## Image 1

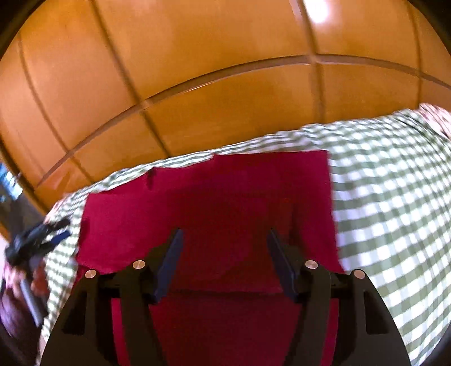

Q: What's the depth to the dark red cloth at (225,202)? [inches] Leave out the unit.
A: 7.7
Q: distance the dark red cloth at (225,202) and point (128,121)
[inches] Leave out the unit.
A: 13.8
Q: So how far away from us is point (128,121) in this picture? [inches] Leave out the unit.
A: 14.3
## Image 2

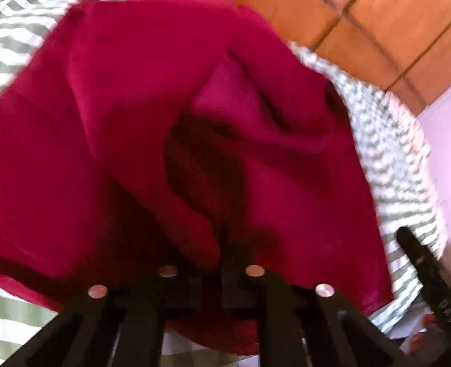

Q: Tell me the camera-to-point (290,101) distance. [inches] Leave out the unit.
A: 7.2
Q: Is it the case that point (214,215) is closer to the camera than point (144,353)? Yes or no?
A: no
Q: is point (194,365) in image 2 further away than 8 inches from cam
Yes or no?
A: no
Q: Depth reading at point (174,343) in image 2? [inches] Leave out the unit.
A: 4.3
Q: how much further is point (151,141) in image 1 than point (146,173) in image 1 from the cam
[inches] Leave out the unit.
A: 3.5
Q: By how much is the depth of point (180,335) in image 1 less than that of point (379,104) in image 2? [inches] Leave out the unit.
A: 14.5
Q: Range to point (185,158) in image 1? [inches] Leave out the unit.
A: 14.7
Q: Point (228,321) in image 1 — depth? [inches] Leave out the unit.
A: 4.9
